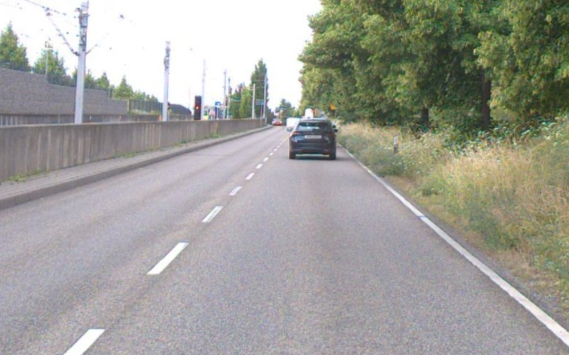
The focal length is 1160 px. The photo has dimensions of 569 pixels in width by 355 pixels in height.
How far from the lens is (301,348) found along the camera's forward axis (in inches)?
310

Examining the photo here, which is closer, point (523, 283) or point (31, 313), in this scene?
point (31, 313)

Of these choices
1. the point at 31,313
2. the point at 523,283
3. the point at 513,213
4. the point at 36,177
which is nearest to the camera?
the point at 31,313

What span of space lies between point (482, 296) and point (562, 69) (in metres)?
6.31

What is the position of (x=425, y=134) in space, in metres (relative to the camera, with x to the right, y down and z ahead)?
(4.59, -1.33, 37.46)

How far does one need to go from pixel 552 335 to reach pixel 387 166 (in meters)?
23.0

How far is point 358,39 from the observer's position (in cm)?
4290

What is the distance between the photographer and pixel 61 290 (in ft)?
34.6

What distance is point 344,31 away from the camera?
140 ft

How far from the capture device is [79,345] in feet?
25.9

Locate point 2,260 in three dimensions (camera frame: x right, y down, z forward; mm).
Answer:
(-2986, 834, 12505)

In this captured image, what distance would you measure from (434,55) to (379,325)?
2126 centimetres

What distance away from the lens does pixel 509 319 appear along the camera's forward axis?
29.9ft

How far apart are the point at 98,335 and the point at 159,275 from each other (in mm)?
3069

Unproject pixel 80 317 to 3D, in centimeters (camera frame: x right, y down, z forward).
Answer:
(-156, 101, 899)

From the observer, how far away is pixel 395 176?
30.0m

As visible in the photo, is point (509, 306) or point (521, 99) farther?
point (521, 99)

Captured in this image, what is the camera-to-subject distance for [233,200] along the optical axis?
72.3 feet

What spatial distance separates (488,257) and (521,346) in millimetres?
5030

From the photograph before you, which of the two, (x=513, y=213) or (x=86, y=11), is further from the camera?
(x=86, y=11)

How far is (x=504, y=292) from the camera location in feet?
34.2

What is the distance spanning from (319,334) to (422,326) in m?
0.85

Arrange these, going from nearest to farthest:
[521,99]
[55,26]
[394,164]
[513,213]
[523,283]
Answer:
[523,283] → [513,213] → [521,99] → [394,164] → [55,26]
